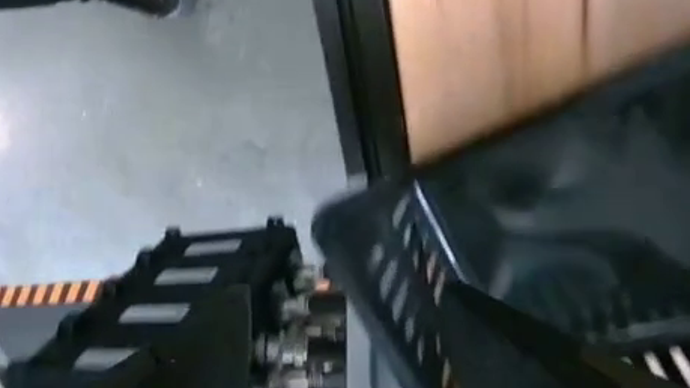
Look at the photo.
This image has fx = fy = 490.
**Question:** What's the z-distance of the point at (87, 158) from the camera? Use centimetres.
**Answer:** Somewhere near 106.8 centimetres.

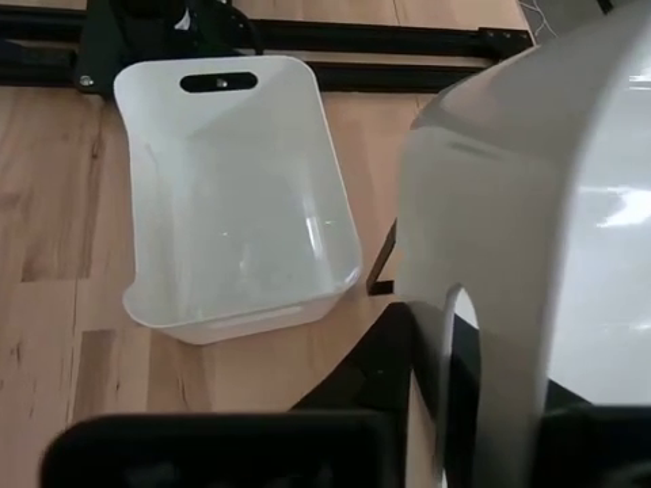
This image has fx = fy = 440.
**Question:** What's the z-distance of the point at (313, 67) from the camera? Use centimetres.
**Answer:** Somewhere near 43.4 centimetres.

